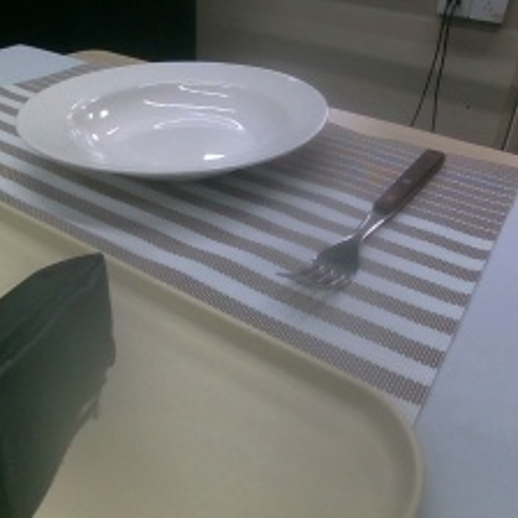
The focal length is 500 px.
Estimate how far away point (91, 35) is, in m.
1.048
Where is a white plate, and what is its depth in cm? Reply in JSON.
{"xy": [186, 119], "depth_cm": 40.6}
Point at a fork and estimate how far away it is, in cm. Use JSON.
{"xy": [331, 269], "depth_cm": 26.5}
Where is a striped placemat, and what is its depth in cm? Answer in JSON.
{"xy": [230, 227], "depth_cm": 29.1}
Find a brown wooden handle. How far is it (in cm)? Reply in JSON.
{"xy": [419, 172], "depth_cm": 34.3}
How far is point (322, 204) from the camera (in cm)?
31.7
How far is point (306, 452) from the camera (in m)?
0.174
